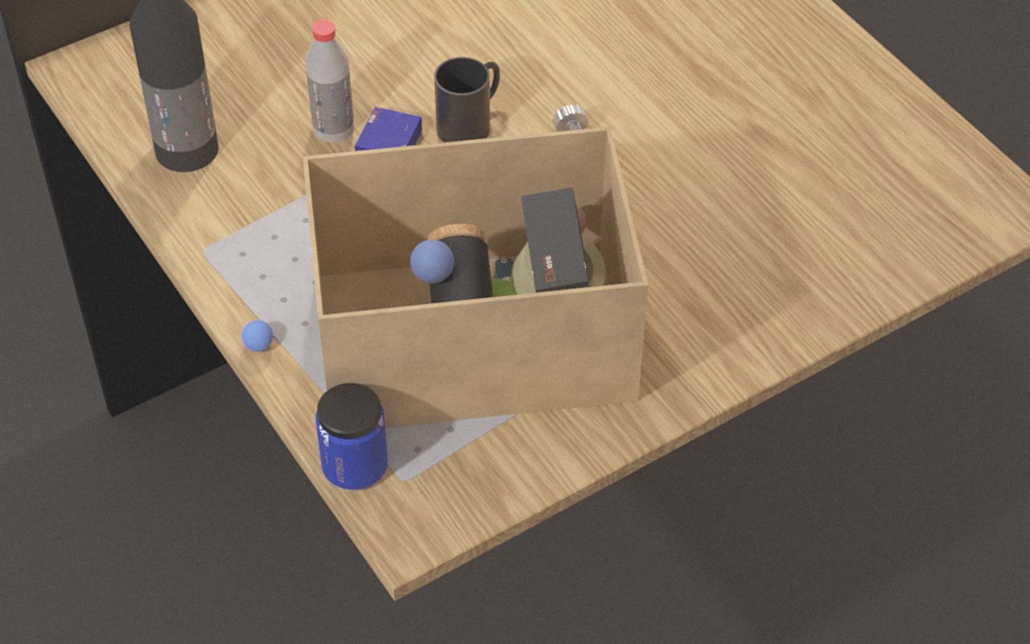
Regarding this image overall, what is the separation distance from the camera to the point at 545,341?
2.248 meters

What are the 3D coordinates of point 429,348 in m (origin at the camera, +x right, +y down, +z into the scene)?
(-0.100, 0.032, 2.228)

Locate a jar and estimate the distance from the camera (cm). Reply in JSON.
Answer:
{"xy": [352, 436], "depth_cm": 219.3}

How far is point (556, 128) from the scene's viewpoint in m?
2.635

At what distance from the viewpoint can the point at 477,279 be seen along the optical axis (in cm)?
230.6

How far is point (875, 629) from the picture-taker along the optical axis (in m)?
3.133

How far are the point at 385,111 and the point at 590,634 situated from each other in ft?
3.223

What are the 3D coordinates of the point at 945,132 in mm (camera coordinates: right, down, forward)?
(602, -265, 2667)

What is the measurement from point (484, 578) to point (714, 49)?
0.987 m

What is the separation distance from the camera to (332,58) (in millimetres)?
2544

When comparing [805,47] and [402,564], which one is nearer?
[402,564]

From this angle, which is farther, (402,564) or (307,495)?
(307,495)

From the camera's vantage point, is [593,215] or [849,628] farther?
[849,628]

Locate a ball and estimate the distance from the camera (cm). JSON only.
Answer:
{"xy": [432, 261], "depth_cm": 226.3}

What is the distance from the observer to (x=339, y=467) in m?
2.237

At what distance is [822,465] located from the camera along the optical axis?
3.342 meters

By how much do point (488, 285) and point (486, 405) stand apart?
14.7cm

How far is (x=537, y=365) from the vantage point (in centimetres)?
228.0

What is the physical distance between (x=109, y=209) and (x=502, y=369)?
1.025 m
